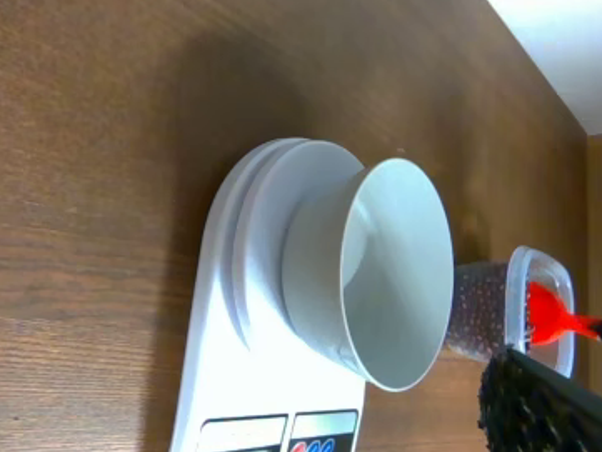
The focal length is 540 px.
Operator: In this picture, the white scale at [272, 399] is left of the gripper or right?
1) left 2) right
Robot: 2
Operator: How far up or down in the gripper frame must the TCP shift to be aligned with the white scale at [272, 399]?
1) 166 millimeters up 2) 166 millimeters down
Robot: 2
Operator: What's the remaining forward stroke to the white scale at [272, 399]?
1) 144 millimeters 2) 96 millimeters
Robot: 1
